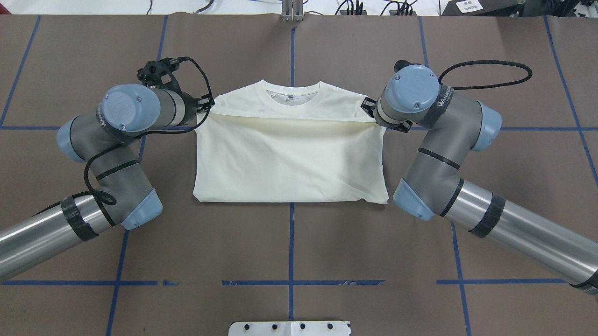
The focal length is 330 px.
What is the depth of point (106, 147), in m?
0.56
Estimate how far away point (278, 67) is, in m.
0.97
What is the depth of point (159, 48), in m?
0.99
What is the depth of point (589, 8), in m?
1.20
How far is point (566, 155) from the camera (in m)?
0.88
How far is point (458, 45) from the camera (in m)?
1.01
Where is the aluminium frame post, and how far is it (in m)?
(292, 10), 0.992 m
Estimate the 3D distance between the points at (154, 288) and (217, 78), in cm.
58.4
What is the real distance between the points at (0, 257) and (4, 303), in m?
0.36
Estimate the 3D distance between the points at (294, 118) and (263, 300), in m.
0.46
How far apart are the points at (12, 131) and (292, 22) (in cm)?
84.8
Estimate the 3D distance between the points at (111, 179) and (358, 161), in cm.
55.0
